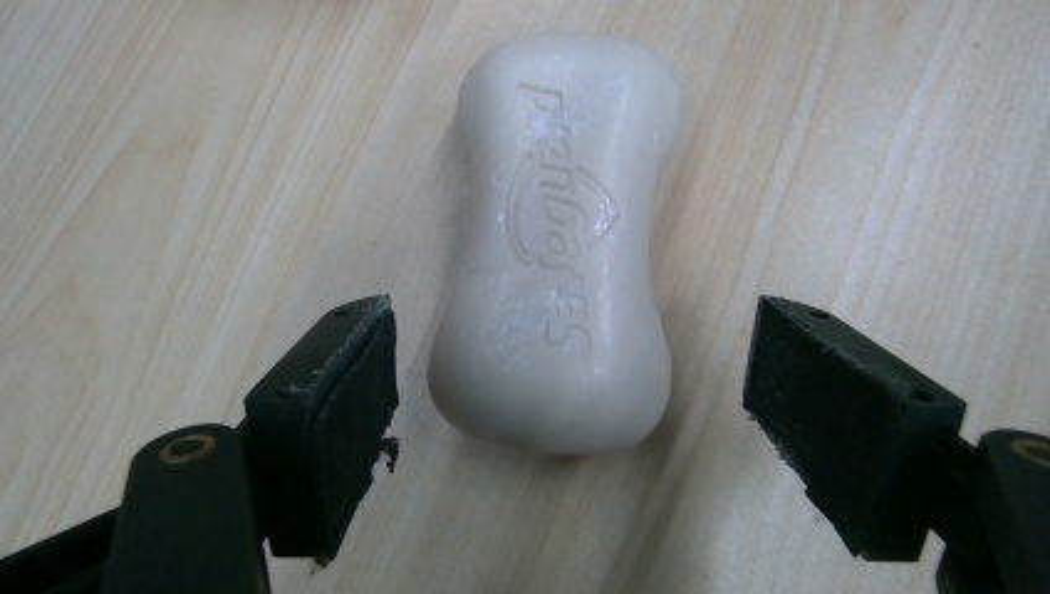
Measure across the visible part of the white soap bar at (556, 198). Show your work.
Real size ≈ 8.8 cm
Edge pixels: (547, 451), (562, 36)
Size in pixels = √((562 − 547)² + (451 − 36)²) = 415 px
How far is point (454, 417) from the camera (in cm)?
11.1
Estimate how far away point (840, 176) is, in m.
0.132
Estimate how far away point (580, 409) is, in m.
0.102
